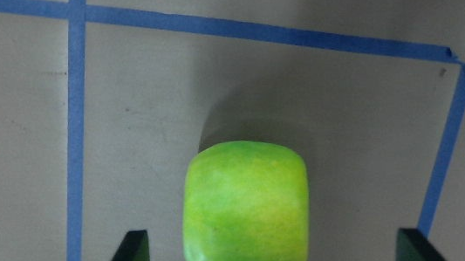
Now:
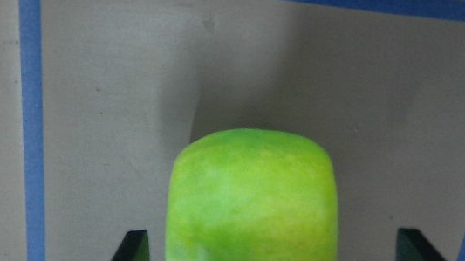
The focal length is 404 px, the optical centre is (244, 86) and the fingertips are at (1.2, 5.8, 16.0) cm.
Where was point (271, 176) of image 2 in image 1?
[260, 176]
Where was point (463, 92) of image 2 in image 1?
[412, 112]
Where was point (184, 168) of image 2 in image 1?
[196, 171]
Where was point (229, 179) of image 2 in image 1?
[229, 178]
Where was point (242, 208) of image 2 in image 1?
[239, 199]
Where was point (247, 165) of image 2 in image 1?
[242, 168]
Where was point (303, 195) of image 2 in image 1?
[282, 190]
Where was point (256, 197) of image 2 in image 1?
[249, 191]
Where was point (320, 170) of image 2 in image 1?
[295, 172]
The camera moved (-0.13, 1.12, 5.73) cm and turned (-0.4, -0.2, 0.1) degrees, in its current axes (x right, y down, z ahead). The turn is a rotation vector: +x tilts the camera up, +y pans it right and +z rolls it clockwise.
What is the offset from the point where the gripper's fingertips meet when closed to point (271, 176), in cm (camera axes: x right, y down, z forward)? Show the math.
Same point in image 1: (260, 176)
Lens distortion: small
Without the rotation = (260, 176) rotated by (0.4, 0.2, -0.1) degrees = (262, 173)
Shift in x = 262 - 271 = -9 px, too small to triangulate
Depth ≈ 15.2 cm
Right of the camera = (x - centre x) * depth / focal length = (271 - 244) * 15.2 / 404 = 1.0 cm
Down from the camera = (y - centre y) * depth / focal length = (176 - 86) * 15.2 / 404 = 3.4 cm
From the fingertips = (right, down, depth) - fingertips = (1.0, 3.4, 15.2) - (1.2, 5.8, 16.0) = (-0.2, -2.4, -0.8) cm
Between the fingers? no
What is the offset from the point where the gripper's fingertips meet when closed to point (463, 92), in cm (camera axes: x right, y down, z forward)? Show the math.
Same point in image 1: (412, 112)
Lens distortion: small
Without the rotation = (412, 112) rotated by (0.4, 0.2, -0.1) degrees = (414, 109)
Shift in x = 414 - 463 = -49 px
Pixels from centre = 414 - 244 = 170 px
Depth = (focal length * move right - pixels from centre * move ahead) / shift = (404 * (-0.13) - 170 * 5.73) / (-49) = (-52.52 - 974.1) / (-49) = -1026.62 / (-49) = 21.0 cm
Right of the camera = (x - centre x) * depth / focal length = (463 - 244) * 21.0 / 404 = 11.4 cm
Down from the camera = (y - centre y) * depth / focal length = (92 - 86) * 21.0 / 404 = 0.3 cm
From the fingertips = (right, down, depth) - fingertips = (11.4, 0.3, 21.0) - (1.2, 5.8, 16.0) = (10.2, -5.5, 5.0) cm
Between the fingers? no
